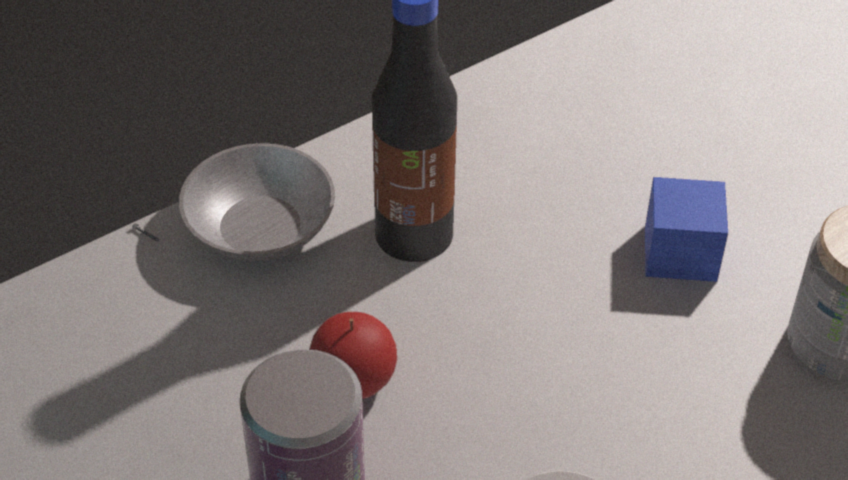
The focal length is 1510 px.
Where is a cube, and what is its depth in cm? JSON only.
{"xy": [686, 229], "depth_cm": 108.2}
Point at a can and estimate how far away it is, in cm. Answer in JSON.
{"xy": [303, 418], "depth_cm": 89.6}
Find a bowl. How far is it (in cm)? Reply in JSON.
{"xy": [257, 201], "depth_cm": 116.7}
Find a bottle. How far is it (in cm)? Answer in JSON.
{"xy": [414, 139], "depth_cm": 103.8}
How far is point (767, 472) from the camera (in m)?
1.004
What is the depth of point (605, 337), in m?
1.082
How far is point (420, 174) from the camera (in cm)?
106.3
